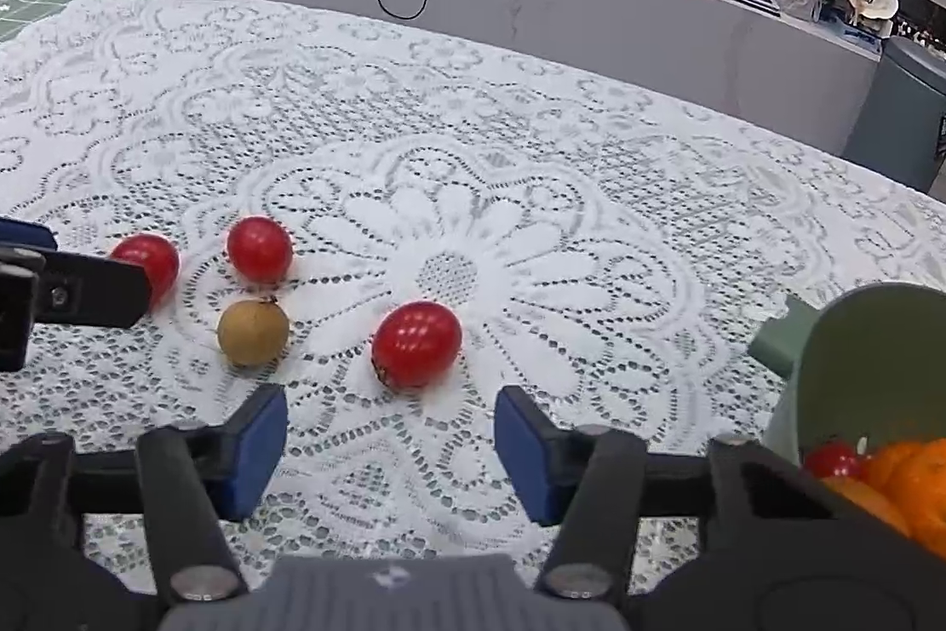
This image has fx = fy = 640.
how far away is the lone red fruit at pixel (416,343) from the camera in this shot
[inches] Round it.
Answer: Approximately 9 in.
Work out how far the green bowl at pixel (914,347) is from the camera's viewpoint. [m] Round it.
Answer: Approximately 0.19 m.
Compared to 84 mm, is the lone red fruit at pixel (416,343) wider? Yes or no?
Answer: No.
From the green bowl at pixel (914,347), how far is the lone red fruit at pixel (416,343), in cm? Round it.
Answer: Approximately 20 cm.
